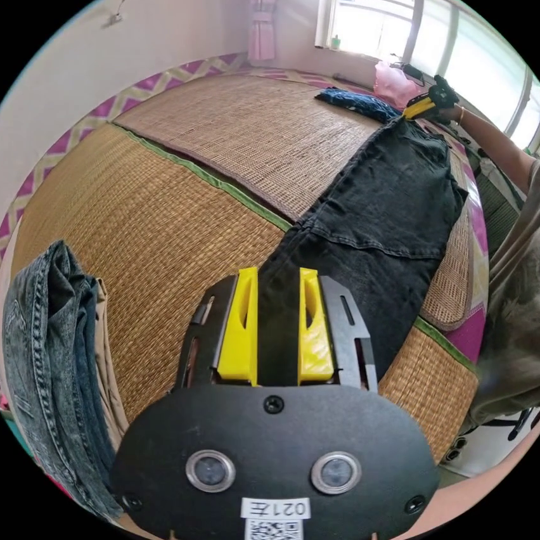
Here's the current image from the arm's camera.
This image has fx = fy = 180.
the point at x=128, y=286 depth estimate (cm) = 24
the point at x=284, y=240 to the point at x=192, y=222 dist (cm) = 16
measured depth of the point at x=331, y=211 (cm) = 29
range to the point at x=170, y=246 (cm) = 27
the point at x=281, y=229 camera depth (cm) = 28
